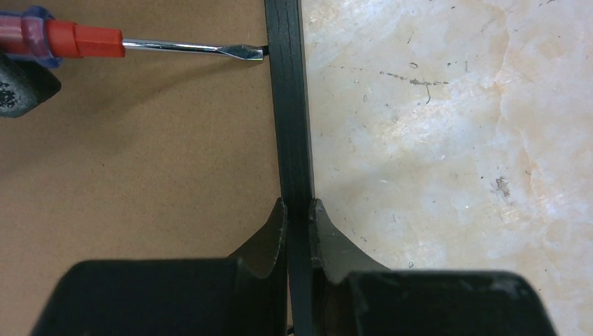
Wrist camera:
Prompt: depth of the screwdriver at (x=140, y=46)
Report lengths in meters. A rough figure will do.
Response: Depth: 0.14 m.

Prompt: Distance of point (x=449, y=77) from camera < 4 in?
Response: No

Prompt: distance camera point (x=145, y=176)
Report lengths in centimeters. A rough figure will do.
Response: Around 16 cm.

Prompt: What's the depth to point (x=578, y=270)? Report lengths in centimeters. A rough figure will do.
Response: About 15 cm.

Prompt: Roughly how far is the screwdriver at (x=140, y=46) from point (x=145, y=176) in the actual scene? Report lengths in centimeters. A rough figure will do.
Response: approx 7 cm

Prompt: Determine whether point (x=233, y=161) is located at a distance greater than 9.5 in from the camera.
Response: No

